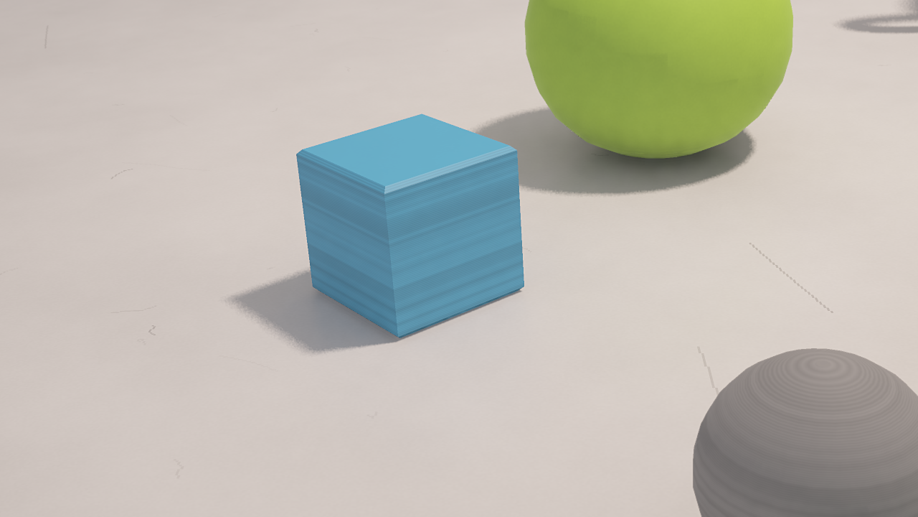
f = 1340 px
Q: Need depth of the block at 412,222 from the camera. (in inches) No need to be exact. Format: JSON
A: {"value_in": 13}
Q: Quick sanity check: the point at 636,39 more than 29in out from the camera? Format: JSON
A: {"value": false}
Q: If I'm looking through this camera, how far away is the point at 754,133? (in inches) No need to be exact. Format: JSON
A: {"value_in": 18}
Q: Range to the point at 637,124? (in inches) No need to be exact. Format: JSON
A: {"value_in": 16}
Q: i need the depth for the point at 563,120
(in inches) No need to be exact. Format: JSON
A: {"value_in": 17}
Q: depth check: the point at 612,469 vs the point at 460,123, which is farther
Format: JSON
A: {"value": "point at 460,123"}
Q: please estimate depth for the point at 596,66
(in inches) No need to be exact. Format: JSON
A: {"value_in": 15}
